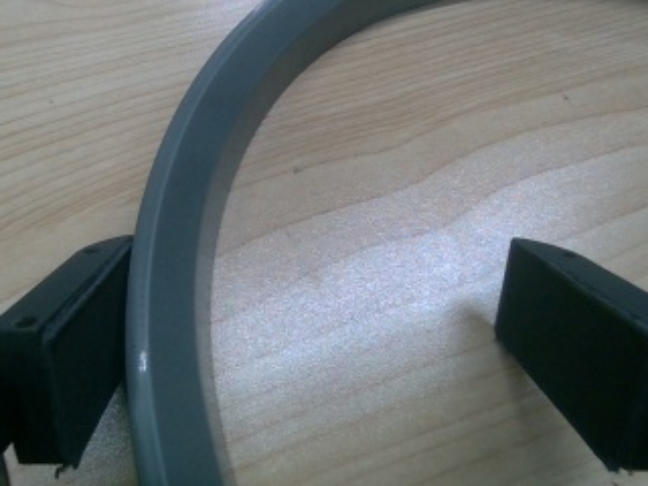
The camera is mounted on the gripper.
Q1. Does the gap between the lens and point (343, 134) exceed 10 inches? Answer in JSON.
A1. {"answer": false}

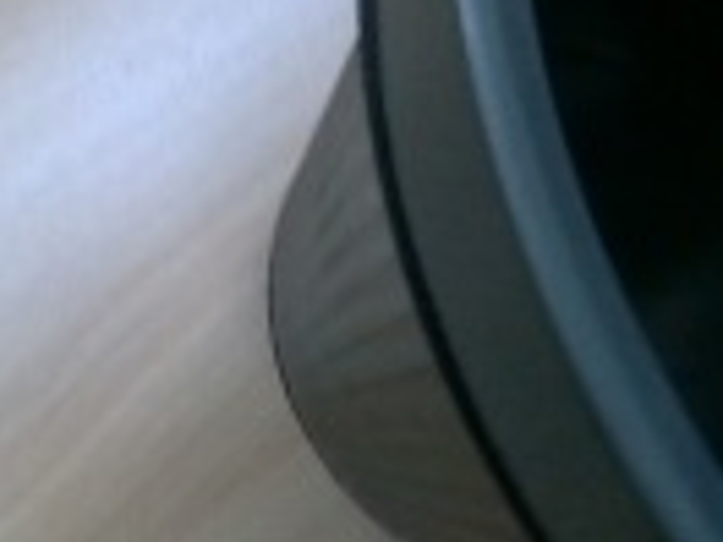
Q2. Does the gap between the lens and point (150, 128) exceed 8.3 inches? Answer in JSON.
A2. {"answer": true}

